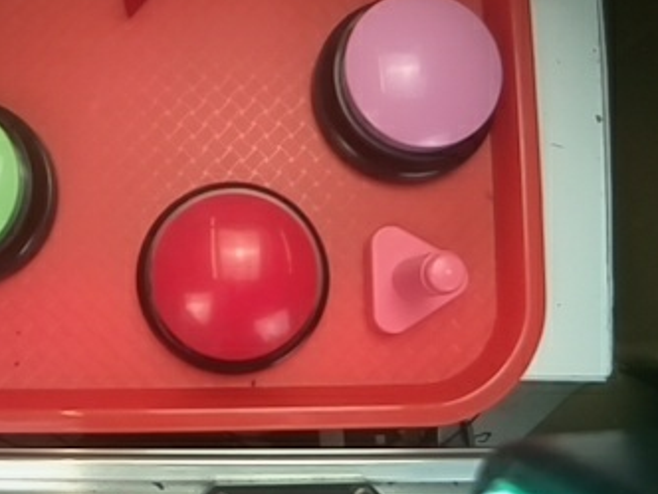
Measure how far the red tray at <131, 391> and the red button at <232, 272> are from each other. Roughly 75 millimetres in a straight line.
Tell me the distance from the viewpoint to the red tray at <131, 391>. Around 283 millimetres.
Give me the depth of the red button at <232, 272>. It's about 268 millimetres away.
